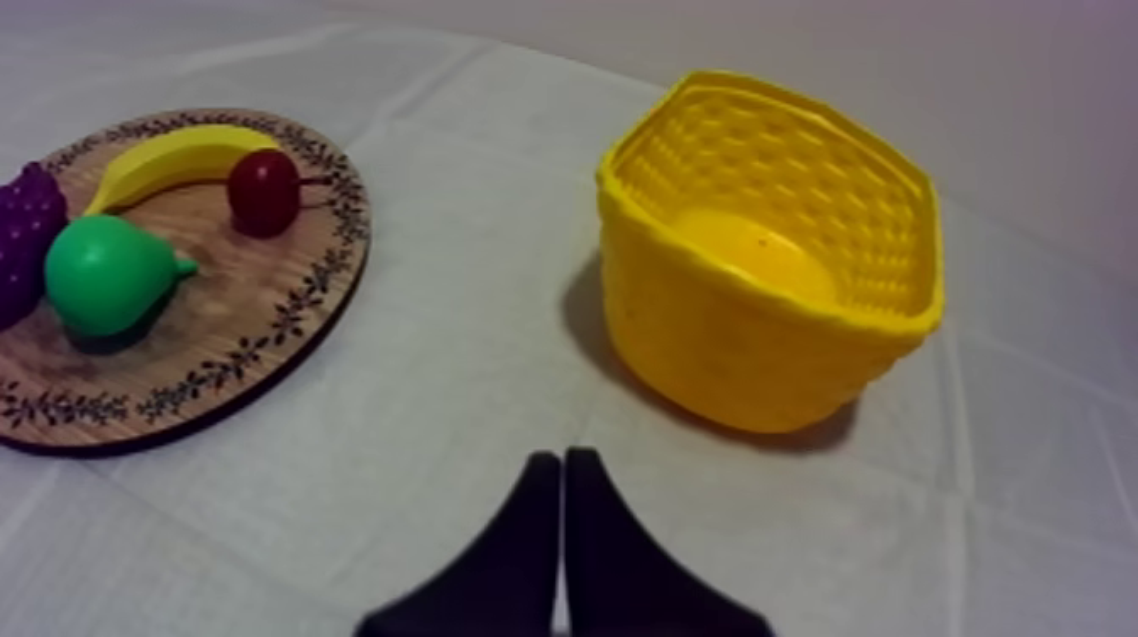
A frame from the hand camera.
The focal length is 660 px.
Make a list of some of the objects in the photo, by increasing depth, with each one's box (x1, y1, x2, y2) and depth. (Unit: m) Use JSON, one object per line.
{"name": "green toy pear", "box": [44, 215, 196, 337], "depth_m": 0.267}
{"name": "round wooden tray", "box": [0, 108, 371, 456], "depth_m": 0.316}
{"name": "red toy cherry", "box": [227, 149, 301, 239], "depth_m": 0.344}
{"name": "yellow toy banana", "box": [85, 124, 279, 215], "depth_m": 0.368}
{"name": "yellow plastic basket", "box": [598, 71, 943, 432], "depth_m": 0.450}

